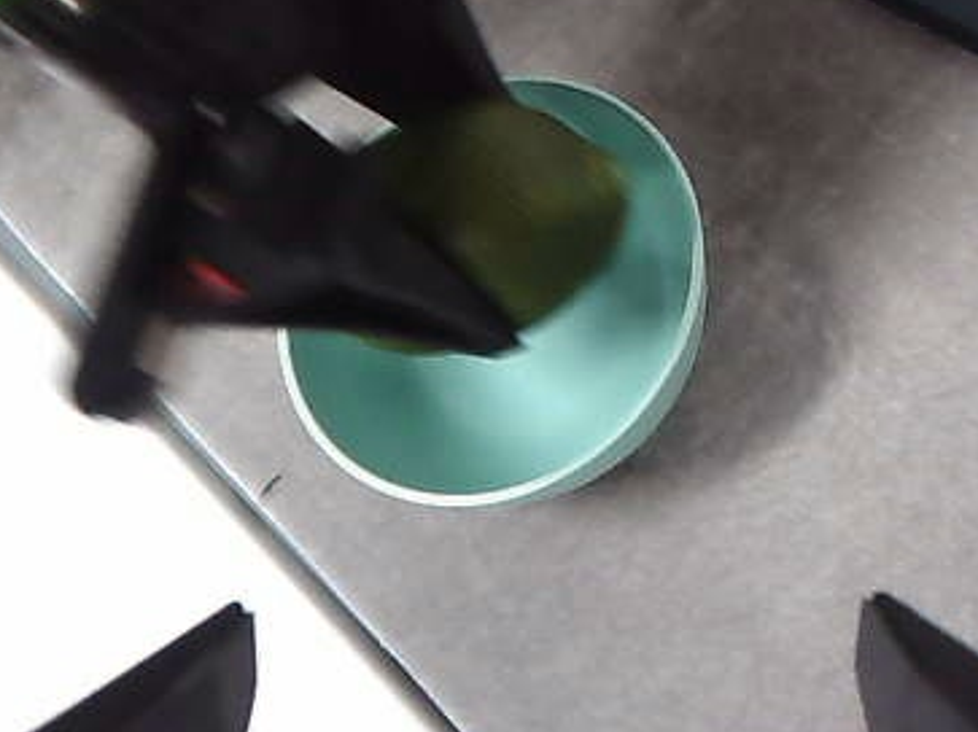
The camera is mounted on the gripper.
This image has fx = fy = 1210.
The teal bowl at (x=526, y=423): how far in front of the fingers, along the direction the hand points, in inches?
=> Around 8.6 in forward.
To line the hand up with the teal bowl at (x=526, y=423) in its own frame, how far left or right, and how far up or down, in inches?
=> The gripper should go 0.3 in left and 3.1 in down.
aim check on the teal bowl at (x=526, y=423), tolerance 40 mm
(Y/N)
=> N
